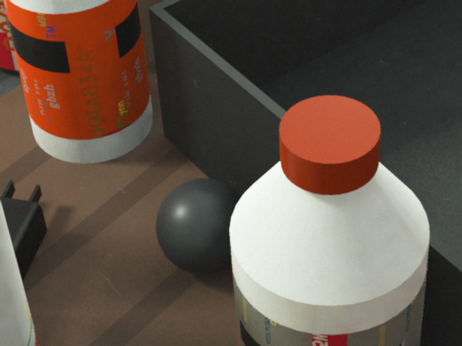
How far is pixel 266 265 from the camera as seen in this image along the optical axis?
0.375 m

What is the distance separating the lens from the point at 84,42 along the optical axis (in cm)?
51.5

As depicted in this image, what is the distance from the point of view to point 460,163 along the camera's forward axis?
0.547 meters

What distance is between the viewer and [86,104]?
538 mm

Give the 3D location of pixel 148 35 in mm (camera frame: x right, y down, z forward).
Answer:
(-43, -71, 629)

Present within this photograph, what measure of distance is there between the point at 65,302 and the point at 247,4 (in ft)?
0.517

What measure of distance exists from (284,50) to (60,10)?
12.7cm

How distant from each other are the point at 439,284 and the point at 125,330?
0.448ft

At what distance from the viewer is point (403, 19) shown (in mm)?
623

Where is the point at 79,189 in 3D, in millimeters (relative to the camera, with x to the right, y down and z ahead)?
(-69, 7, 552)

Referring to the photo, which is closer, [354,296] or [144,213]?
[354,296]

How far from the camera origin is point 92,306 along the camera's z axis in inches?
19.79

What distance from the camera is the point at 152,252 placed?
52.2 cm

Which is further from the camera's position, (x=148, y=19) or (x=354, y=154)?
(x=148, y=19)

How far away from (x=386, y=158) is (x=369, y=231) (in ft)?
0.615

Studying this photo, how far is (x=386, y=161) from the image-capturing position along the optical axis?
550mm

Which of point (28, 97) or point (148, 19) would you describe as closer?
point (28, 97)
